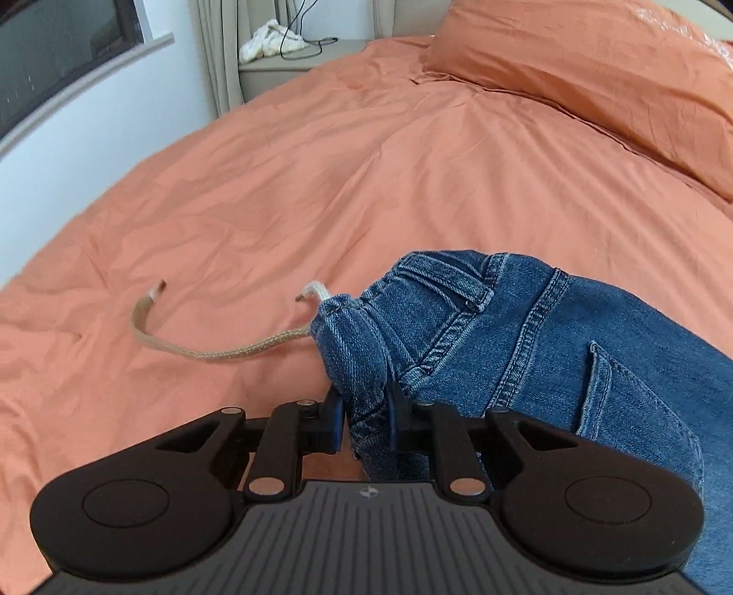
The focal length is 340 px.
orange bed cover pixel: (321, 182)
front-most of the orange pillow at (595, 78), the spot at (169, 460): the spot at (169, 460)
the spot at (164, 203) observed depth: 32.8 cm
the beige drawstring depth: 20.9 cm
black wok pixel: black wok not found
